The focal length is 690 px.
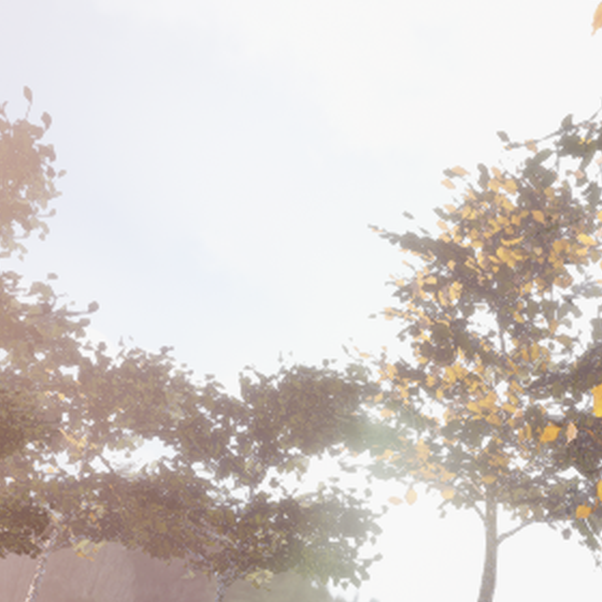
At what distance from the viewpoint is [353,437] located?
119ft

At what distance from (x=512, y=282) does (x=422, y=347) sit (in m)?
8.04

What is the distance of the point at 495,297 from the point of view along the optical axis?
44.7 meters

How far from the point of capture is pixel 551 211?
41.0 m

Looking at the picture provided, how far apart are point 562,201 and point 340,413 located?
63.8 ft

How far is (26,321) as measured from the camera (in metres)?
41.8

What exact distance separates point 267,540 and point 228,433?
22.6 feet

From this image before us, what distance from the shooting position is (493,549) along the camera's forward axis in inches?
1510

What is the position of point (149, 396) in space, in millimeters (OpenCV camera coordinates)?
(-10085, 6941, 47590)

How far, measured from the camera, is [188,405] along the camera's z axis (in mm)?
40105

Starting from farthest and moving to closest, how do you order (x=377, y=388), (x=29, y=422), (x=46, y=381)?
(x=46, y=381), (x=377, y=388), (x=29, y=422)

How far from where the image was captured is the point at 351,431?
3682 centimetres

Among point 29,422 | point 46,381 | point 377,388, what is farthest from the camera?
point 46,381

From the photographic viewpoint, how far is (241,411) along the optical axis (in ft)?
127

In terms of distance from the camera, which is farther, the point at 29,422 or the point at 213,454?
the point at 213,454

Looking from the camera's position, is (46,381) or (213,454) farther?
(46,381)

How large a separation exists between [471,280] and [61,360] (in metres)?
25.2

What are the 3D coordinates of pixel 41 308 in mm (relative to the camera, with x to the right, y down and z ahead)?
(-14620, 870, 41390)

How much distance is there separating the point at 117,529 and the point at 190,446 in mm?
7923

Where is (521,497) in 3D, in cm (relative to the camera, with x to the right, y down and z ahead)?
(1573, 1418, 4609)

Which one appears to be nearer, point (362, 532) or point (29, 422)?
point (29, 422)

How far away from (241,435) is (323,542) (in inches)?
308

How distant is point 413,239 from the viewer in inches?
1684
